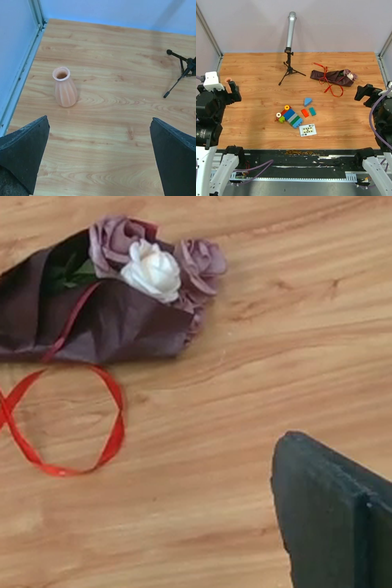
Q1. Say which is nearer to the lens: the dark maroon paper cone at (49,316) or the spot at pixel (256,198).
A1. the dark maroon paper cone at (49,316)

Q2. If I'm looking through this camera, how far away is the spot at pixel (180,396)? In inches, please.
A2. roughly 19.4 in

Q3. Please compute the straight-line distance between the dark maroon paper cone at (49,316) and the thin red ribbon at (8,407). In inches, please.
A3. roughly 3.1 in

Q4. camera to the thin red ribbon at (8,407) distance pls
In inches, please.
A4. roughly 19.6 in

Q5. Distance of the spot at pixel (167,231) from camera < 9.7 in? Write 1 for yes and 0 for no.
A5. 0

